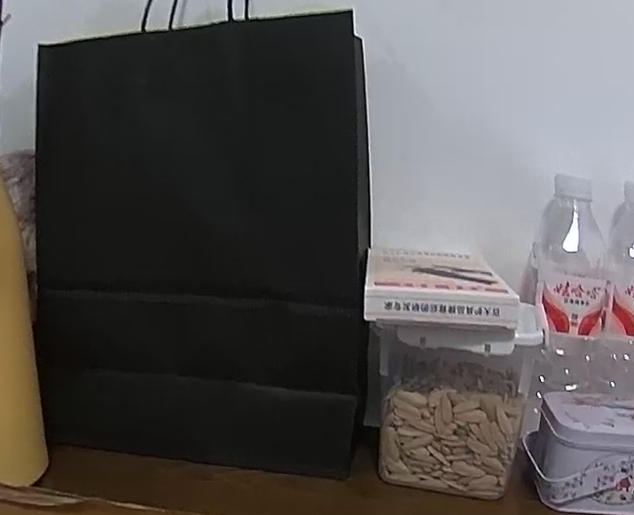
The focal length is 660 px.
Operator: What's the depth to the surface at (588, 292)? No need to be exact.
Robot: Maybe 484 mm.
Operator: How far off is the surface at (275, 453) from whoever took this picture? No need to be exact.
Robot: I'd say 464 mm.
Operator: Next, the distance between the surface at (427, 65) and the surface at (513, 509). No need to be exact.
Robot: About 348 mm apart.
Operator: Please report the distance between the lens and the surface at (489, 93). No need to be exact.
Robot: Somewhere near 527 mm.
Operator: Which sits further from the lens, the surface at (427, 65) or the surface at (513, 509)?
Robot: The surface at (427, 65).
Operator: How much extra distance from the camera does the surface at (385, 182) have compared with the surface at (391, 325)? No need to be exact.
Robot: Approximately 119 mm.
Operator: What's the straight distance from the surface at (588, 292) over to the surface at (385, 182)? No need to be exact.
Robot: Just about 187 mm.
